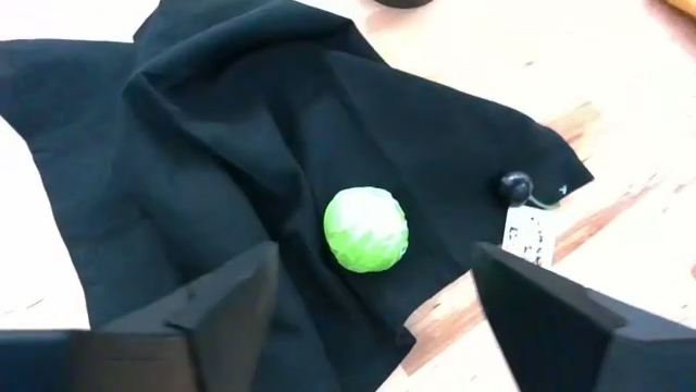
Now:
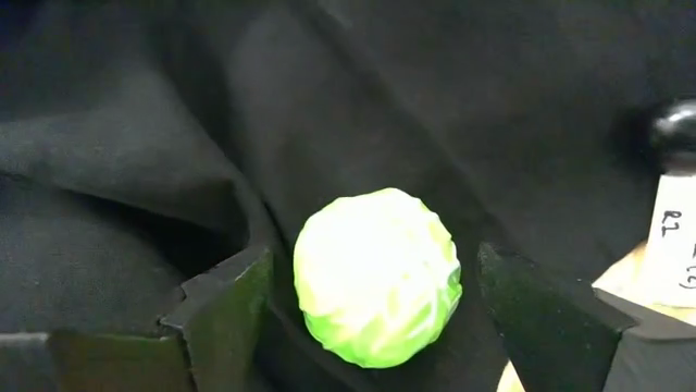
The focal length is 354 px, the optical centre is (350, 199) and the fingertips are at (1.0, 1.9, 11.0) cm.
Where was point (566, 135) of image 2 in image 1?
[461, 180]
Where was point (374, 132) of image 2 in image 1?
[369, 162]
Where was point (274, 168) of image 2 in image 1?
[317, 169]
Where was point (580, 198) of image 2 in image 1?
[468, 212]
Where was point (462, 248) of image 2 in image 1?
[410, 223]
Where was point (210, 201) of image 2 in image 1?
[285, 180]
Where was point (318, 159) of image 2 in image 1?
[340, 168]
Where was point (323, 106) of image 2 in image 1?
[346, 144]
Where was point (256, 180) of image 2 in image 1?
[307, 174]
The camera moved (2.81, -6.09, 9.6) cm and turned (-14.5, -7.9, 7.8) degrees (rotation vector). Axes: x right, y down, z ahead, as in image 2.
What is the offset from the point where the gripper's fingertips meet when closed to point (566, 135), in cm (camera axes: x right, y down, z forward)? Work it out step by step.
Match in image 1: (461, 180)
Lens distortion: small
With the camera's turn undone = (461, 180) rotated by (14.5, 7.9, -7.8) degrees = (515, 63)
Disparity in y = 63 - 135 = -72 px
Pixels from centre = 63 - 199 = -136 px
Depth = (focal length · move down - pixels from centre · move ahead) / disparity = (354 · (-6.09) - (-136) · 9.6) / (-72) = (-2155.86 - (-1305.6)) / (-72) = -850.26 / (-72) = 11.8 cm
Right of the camera = (x - centre x) · depth / focal length = (566 - 350) · 11.8 / 354 = 7.2 cm
Down from the camera = (y - centre y) · depth / focal length = (135 - 199) · 11.8 / 354 = -2.1 cm
From the fingertips = (right, down, depth) - fingertips = (7.2, -2.1, 11.8) - (1.0, 1.9, 11.0) = (6.2, -4.0, 0.8) cm
Would closing now pinch that exact spot? no
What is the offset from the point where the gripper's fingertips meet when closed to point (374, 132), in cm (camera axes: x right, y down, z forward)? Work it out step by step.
Match in image 1: (369, 162)
Lens distortion: small
With the camera's turn undone = (369, 162) rotated by (14.5, 7.9, -7.8) degrees = (409, 60)
Disparity in y = 60 - 132 = -72 px
Pixels from centre = 60 - 199 = -139 px
Depth = (focal length · move down - pixels from centre · move ahead) / disparity = (354 · (-6.09) - (-139) · 9.6) / (-72) = (-2155.86 - (-1334.4)) / (-72) = -821.46 / (-72) = 11.4 cm
Right of the camera = (x - centre x) · depth / focal length = (374 - 350) · 11.4 / 354 = 0.8 cm
Down from the camera = (y - centre y) · depth / focal length = (132 - 199) · 11.4 / 354 = -2.2 cm
From the fingertips = (right, down, depth) - fingertips = (0.8, -2.2, 11.4) - (1.0, 1.9, 11.0) = (-0.2, -4.1, 0.4) cm
Would closing now pinch that exact spot? no
